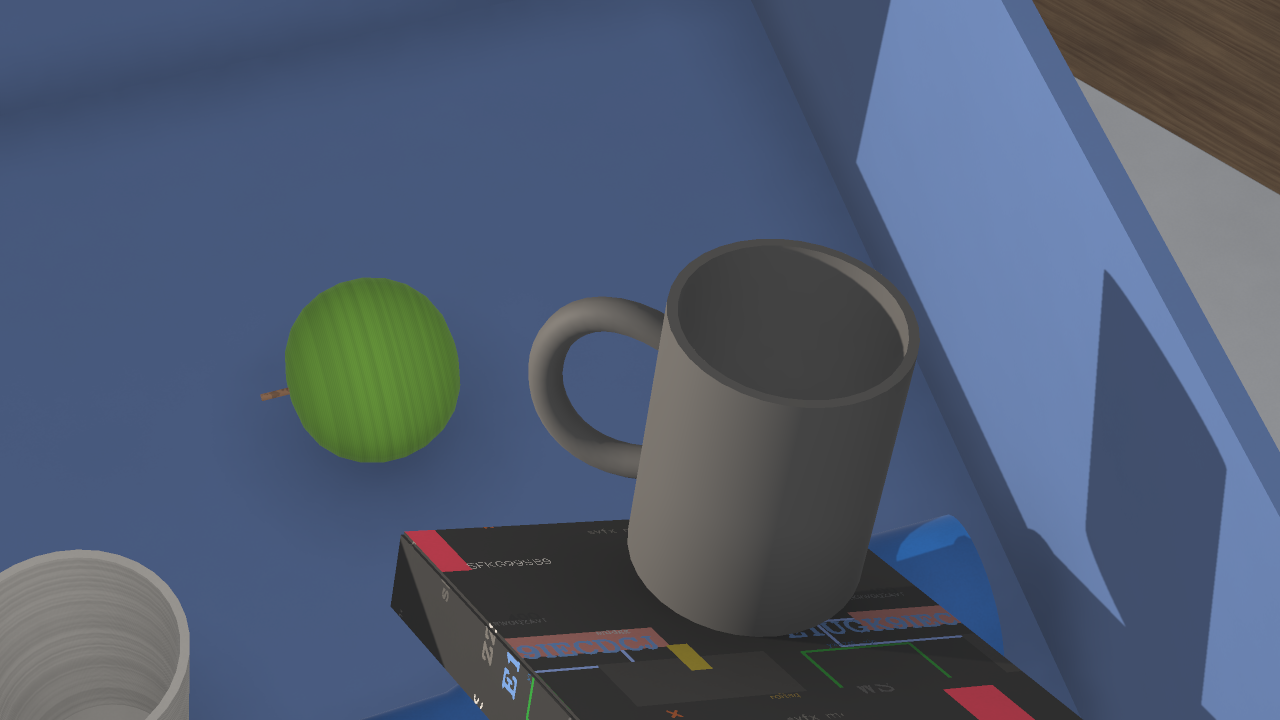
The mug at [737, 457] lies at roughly 71.7 cm from the camera.
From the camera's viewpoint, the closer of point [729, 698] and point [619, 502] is point [729, 698].
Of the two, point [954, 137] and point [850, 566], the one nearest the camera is point [850, 566].
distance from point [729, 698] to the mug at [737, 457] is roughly 6.5 cm
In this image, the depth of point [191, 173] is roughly 105.7 cm.
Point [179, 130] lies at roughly 107.1 cm from the camera.
